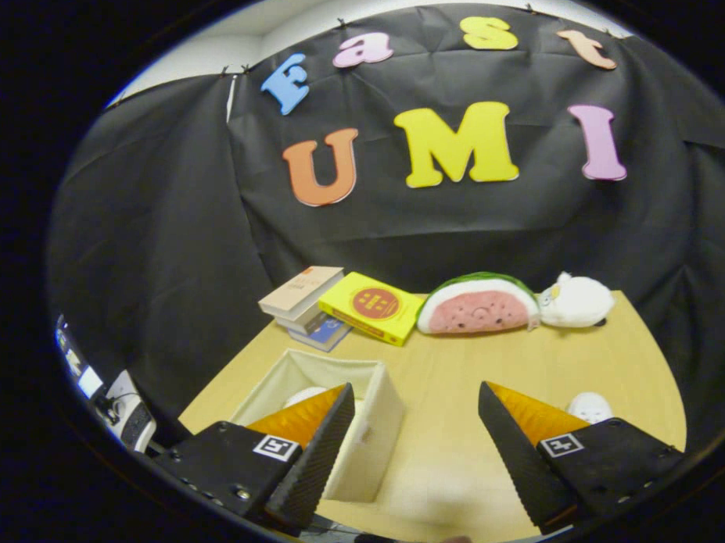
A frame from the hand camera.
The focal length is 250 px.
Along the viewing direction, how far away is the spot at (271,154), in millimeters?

942

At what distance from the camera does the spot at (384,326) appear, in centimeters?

59.5

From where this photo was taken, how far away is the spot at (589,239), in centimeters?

55.4

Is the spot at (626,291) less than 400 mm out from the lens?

no

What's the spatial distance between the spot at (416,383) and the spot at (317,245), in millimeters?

724

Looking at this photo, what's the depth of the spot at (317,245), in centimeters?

100.7

